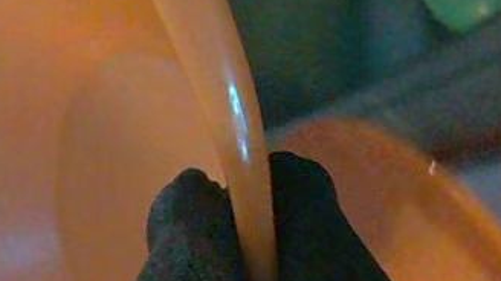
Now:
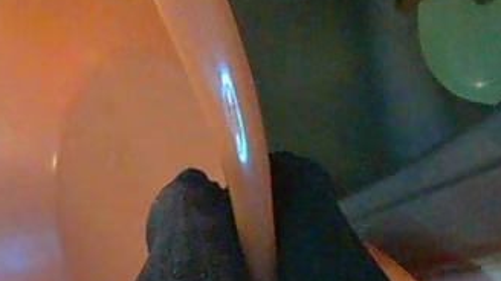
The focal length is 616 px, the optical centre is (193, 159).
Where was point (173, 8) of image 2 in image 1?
moved
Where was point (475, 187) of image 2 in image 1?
out of view
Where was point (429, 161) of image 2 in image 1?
[460, 43]
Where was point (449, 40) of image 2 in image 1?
out of view
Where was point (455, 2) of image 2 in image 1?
out of view
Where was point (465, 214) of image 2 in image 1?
out of view
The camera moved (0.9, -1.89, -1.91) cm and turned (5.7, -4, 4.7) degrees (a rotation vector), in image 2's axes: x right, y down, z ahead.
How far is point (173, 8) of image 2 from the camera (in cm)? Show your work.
Same point in image 1: it moved, so can't triangulate
Estimated depth ≈ 7.5 cm
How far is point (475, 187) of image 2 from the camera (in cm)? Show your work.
Same point in image 1: out of view, so can't triangulate
Estimated depth ≈ 13.9 cm
